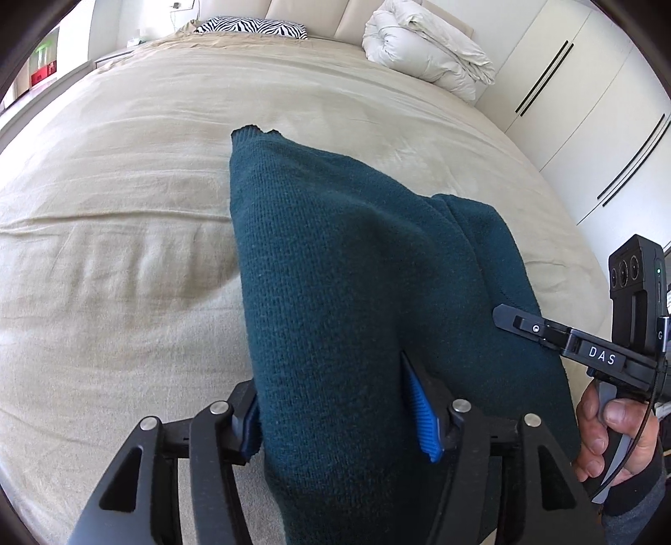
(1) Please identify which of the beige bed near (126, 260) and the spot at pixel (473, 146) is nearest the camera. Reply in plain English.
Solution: Of the two, the beige bed near (126, 260) and the spot at pixel (473, 146), the one nearest the camera is the beige bed near (126, 260).
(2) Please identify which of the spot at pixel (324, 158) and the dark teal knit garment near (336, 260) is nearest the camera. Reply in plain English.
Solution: Of the two, the spot at pixel (324, 158) and the dark teal knit garment near (336, 260), the one nearest the camera is the dark teal knit garment near (336, 260).
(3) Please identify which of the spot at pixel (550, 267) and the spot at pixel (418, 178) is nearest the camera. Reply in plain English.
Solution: Of the two, the spot at pixel (550, 267) and the spot at pixel (418, 178), the one nearest the camera is the spot at pixel (418, 178).
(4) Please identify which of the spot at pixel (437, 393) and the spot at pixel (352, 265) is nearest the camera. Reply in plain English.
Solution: Of the two, the spot at pixel (437, 393) and the spot at pixel (352, 265), the one nearest the camera is the spot at pixel (437, 393).
